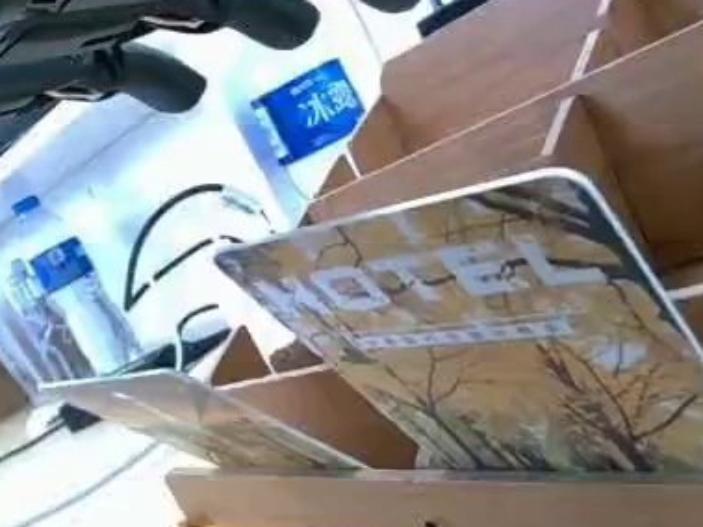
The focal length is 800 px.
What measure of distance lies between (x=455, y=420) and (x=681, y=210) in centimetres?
11.0

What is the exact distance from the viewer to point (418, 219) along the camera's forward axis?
3.47 inches

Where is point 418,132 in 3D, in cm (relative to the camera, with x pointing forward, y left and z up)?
(30.0, -2.4, 4.8)

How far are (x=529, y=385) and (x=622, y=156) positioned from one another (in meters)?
0.12

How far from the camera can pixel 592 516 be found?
4.71 inches

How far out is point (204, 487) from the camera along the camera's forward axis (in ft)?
0.66

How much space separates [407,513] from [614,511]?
45 millimetres

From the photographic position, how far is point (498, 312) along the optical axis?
0.10 meters

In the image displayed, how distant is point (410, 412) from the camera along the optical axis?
13.0cm

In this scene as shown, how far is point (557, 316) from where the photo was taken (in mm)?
93

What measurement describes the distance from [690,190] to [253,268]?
134mm

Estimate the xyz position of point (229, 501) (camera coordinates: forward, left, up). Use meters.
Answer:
(0.194, 0.031, -0.059)

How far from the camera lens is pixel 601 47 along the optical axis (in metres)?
0.21

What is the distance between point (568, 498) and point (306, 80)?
1.319 ft

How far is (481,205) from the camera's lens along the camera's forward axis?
8.3cm

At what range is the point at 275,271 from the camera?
0.11 metres

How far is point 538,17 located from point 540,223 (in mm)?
194

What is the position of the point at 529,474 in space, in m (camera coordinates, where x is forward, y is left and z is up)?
(0.127, -0.028, -0.034)
